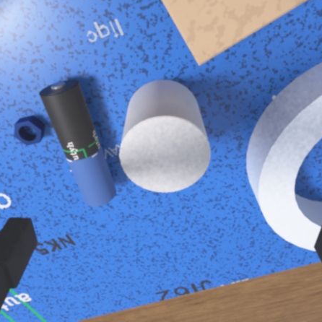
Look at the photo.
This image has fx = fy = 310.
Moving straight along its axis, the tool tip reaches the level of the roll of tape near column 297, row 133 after 5.0 cm.
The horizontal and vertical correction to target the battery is 4.4 cm left and 0.3 cm up.
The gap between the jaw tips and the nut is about 10.1 cm.
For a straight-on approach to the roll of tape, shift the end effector 5.5 cm right and 1.0 cm up.
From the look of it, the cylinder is 11.6 cm from the camera.
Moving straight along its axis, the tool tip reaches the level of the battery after 5.4 cm.
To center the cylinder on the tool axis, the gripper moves 0.4 cm left and 1.7 cm up.
